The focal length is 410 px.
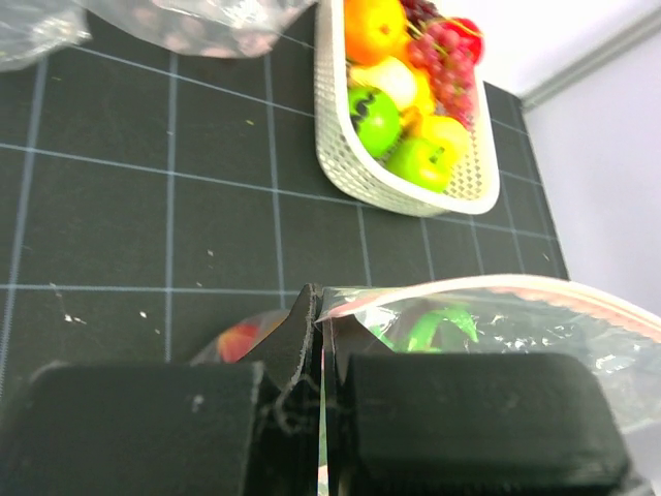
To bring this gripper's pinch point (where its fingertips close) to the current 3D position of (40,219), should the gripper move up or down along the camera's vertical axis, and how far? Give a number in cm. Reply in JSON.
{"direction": "up", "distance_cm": 4.1}

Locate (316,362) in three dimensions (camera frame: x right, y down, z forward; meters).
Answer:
(-0.003, 0.025, 0.090)

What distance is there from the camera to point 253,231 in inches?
15.48

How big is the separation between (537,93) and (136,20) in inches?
30.30

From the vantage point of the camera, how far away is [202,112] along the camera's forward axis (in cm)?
40.2

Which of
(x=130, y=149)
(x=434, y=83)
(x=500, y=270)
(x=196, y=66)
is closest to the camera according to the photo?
(x=130, y=149)

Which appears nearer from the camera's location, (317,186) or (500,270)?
(317,186)

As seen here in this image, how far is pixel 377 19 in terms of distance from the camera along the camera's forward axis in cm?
42.1

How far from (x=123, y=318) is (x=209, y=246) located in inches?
3.67

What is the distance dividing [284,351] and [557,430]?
0.065 meters

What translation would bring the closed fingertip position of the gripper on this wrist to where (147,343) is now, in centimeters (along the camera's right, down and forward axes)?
(-14.0, 5.4, 16.3)

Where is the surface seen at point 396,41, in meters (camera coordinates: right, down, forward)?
(0.071, -0.229, 0.443)

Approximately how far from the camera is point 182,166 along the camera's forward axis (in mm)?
373

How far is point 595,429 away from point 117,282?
1.115 ft

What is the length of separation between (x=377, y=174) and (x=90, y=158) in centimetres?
24.9

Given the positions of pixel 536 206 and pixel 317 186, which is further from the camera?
pixel 536 206

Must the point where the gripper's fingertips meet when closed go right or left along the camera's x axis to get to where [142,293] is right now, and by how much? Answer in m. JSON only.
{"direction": "left", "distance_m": 0.148}

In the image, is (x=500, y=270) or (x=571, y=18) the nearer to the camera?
(x=500, y=270)

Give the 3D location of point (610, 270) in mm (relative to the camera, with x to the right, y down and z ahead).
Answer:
(487, 35, 699)

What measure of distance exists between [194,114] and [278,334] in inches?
13.99

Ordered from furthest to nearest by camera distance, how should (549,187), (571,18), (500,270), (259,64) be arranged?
(549,187) > (571,18) > (500,270) > (259,64)

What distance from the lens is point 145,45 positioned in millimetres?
390

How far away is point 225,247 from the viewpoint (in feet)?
1.223

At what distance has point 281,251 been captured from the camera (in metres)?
0.404

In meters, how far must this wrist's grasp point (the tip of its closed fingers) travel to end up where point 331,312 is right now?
0.033

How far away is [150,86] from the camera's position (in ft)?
1.247

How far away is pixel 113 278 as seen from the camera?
0.314 meters
